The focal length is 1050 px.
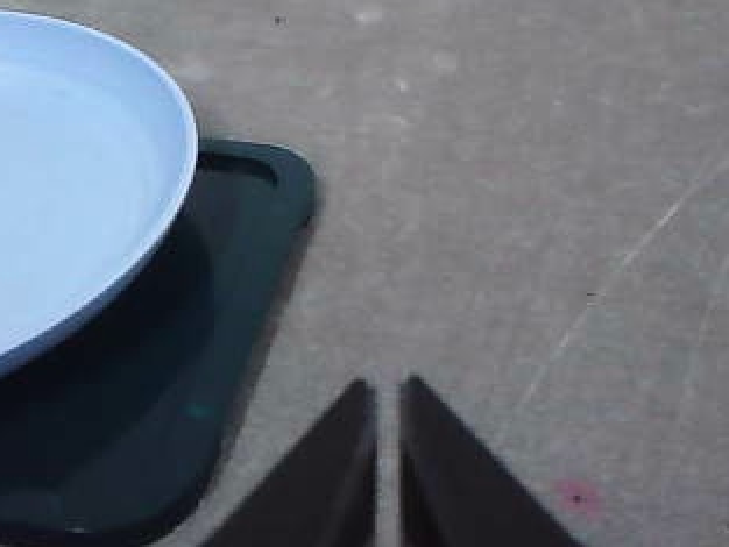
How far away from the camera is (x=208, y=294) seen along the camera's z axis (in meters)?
0.31

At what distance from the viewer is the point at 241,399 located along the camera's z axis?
0.29m

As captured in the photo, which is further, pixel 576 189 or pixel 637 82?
pixel 637 82

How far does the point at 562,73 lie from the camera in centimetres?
43.4

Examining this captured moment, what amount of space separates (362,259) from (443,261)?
2.6 cm

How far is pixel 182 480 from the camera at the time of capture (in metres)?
0.26

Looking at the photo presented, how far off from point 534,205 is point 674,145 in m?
0.07

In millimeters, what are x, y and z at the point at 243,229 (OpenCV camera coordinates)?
(-39, -14, 339)

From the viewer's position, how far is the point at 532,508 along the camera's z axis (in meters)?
0.09

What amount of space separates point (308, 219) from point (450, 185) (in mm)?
55

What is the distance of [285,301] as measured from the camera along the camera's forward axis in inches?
12.63

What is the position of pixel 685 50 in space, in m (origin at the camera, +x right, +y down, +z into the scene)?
(0.140, -0.097, 0.451)

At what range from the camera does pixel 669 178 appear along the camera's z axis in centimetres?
37.4

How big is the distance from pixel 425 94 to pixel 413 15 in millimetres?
73

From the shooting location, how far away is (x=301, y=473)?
0.328 feet

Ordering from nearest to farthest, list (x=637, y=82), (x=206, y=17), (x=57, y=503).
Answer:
(x=57, y=503), (x=637, y=82), (x=206, y=17)

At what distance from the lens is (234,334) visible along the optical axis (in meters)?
0.30

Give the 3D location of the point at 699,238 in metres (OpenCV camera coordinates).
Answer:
(0.111, -0.012, 0.347)

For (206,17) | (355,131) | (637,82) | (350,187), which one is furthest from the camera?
(206,17)

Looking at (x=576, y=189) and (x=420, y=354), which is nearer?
(x=420, y=354)

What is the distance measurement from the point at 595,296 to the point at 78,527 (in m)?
0.16

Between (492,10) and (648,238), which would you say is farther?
(492,10)

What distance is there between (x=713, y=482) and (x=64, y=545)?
15.8cm
